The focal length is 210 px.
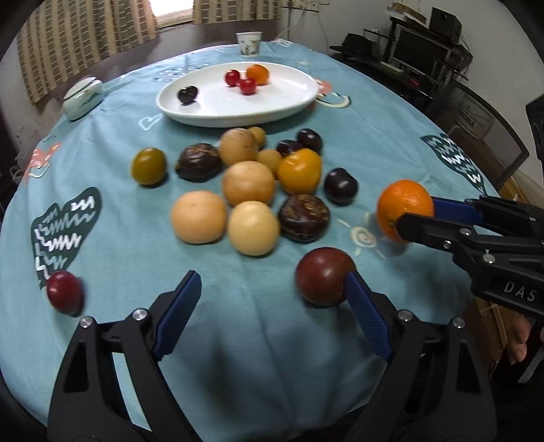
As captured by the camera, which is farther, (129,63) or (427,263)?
(129,63)

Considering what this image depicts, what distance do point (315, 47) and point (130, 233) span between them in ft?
4.90

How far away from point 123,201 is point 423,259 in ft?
0.98

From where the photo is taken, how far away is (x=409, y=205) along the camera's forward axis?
0.12 metres

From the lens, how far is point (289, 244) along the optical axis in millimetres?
160

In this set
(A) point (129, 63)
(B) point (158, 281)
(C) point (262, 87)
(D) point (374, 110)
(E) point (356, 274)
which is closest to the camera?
(E) point (356, 274)

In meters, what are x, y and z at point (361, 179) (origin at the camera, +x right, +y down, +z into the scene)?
(0.095, -0.039, 0.206)

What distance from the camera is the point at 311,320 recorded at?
0.13 metres

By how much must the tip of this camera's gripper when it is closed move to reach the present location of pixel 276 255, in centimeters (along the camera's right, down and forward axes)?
(0.4, -0.5, 2.4)

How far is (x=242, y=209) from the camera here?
143mm

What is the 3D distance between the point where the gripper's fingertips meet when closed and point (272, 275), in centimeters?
1.7

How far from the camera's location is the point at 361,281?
9.9cm

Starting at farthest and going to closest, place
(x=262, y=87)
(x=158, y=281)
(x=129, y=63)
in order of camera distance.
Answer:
(x=129, y=63), (x=262, y=87), (x=158, y=281)

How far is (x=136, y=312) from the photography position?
0.07 metres

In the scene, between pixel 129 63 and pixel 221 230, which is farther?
pixel 129 63

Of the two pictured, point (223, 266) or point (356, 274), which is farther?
point (223, 266)

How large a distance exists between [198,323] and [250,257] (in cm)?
6.2

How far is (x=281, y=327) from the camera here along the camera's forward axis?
123mm

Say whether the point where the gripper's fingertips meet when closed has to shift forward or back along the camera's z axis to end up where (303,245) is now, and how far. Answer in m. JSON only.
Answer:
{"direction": "forward", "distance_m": 0.030}

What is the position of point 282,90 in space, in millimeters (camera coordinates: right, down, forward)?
(19, -215, 314)

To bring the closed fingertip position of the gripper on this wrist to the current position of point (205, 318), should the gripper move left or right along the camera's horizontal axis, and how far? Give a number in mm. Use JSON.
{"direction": "left", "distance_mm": 45}

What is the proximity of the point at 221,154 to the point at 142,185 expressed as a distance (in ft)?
0.31

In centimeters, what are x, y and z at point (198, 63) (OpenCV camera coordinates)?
(-20.9, -43.1, 45.1)

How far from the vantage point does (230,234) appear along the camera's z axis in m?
0.14

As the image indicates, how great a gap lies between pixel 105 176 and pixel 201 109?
0.552 ft

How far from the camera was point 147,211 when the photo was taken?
0.17 m

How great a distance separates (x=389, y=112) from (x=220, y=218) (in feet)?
1.13
